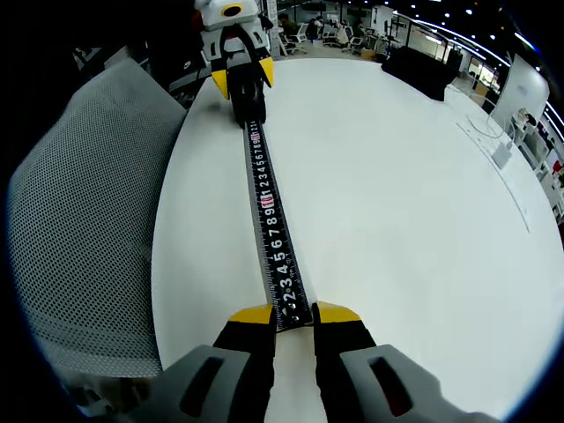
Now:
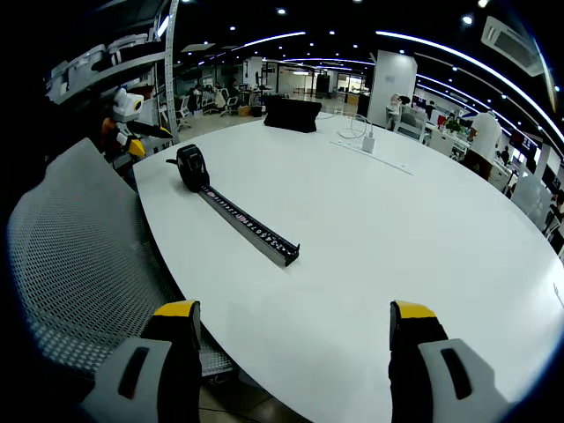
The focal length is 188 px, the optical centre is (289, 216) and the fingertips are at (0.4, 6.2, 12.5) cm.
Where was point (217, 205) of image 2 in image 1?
[249, 157]
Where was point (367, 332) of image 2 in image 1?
out of view
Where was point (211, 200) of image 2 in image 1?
[249, 147]
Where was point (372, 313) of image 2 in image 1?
out of view
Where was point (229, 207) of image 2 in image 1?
[263, 165]
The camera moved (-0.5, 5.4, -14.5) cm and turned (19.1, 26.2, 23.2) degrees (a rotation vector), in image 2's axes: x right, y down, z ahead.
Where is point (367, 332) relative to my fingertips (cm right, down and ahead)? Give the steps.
Same point in image 1: out of view, so can't triangulate
Depth ≈ 15.8 cm
Right of the camera ≈ 8.2 cm
Down from the camera ≈ 12.3 cm
Offset = (right, down, depth) - fingertips = (8.2, 12.3, 15.8) - (0.4, 6.2, 12.5) = (7.8, 6.1, 3.3) cm
Would the fingertips close on that exact spot? no
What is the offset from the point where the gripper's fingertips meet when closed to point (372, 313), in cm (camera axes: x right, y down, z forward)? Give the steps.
Same point in image 1: out of view, so can't triangulate
Depth ≈ 17.5 cm
Right of the camera ≈ 9.3 cm
Down from the camera ≈ 10.9 cm
Offset = (right, down, depth) - fingertips = (9.3, 10.9, 17.5) - (0.4, 6.2, 12.5) = (8.9, 4.7, 5.0) cm
Would the fingertips close on that exact spot? no
